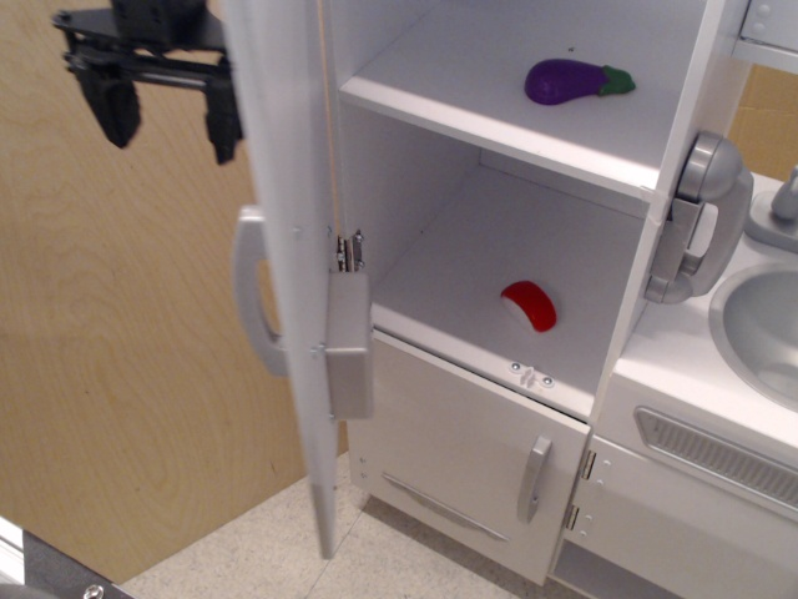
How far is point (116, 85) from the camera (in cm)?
38.9
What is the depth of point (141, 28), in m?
0.350
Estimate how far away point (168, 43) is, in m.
0.353
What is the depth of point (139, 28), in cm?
35.0
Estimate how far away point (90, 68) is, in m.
0.370
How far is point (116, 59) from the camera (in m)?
0.376
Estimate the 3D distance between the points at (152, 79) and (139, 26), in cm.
3.2
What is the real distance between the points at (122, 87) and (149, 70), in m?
0.031
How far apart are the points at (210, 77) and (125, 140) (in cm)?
7.1
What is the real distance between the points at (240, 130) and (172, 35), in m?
0.067
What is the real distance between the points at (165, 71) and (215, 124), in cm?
3.4
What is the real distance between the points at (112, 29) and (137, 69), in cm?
2.2
